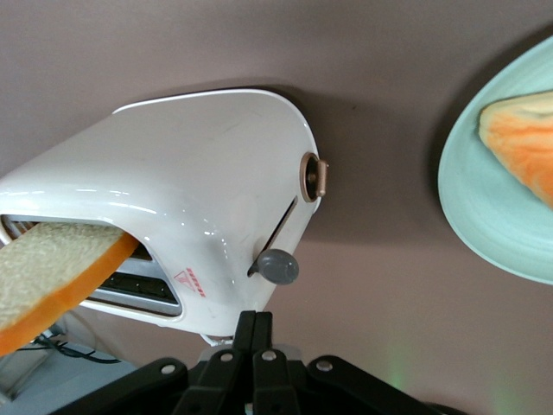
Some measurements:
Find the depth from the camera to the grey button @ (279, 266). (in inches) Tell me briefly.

The depth is 7.2 inches.

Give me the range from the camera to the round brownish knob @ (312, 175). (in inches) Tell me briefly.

Approximately 10.3 inches.

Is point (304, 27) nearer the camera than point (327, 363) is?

No

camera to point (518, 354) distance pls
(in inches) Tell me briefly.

About 13.9 inches.

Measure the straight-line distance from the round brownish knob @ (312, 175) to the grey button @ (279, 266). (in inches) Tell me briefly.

Close to 4.0 inches.

